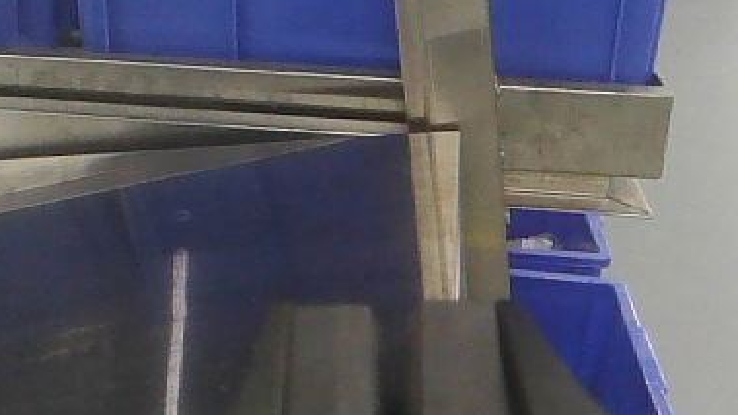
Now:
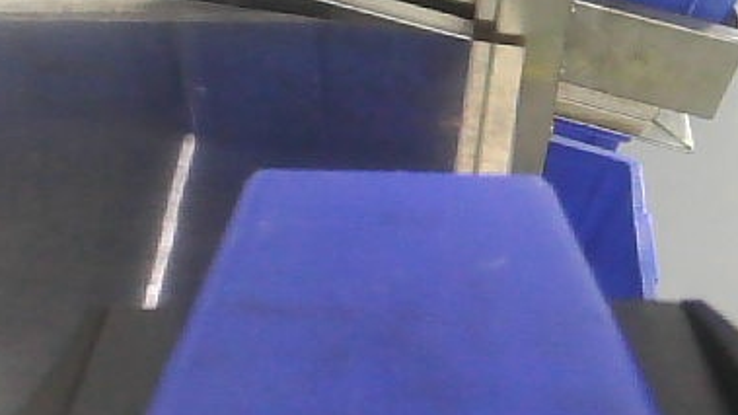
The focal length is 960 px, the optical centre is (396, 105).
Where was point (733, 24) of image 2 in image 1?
[656, 83]
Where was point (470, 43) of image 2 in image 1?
[406, 136]
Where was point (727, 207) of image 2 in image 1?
[729, 332]
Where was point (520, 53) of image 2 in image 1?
[456, 135]
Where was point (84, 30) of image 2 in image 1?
[23, 193]
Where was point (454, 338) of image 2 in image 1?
out of view
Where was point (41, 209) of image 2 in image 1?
out of view
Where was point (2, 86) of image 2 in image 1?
out of view
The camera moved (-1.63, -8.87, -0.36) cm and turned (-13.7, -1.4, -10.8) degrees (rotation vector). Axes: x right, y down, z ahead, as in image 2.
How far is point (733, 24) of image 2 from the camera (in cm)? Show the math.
In image 1: (656, 83)
Lens distortion: small
Without the rotation = (656, 83) rotated by (13.7, 1.4, 10.8) degrees = (711, -98)
Parallax in y = -98 - 24 = -122 px
Pixels from centre = -98 - 105 = -203 px
Depth = (focal length * move down - pixels from centre * move ahead) / parallax = (960 * (-8.87) - (-203) * (-0.36)) / (-122) = (-8515.2 - 73.08) / (-122) = -8588.28 / (-122) = 70.4 cm
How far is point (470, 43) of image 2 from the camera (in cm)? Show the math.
In image 1: (406, 136)
Lens distortion: small
Without the rotation = (406, 136) rotated by (13.7, 1.4, 10.8) degrees = (446, -91)
Parallax in y = -91 - 43 = -134 px
Pixels from centre = -91 - 105 = -196 px
Depth = (focal length * move down - pixels from centre * move ahead) / parallax = (960 * (-8.87) - (-196) * (-0.36)) / (-134) = (-8515.2 - 70.56) / (-134) = -8585.76 / (-134) = 64.1 cm
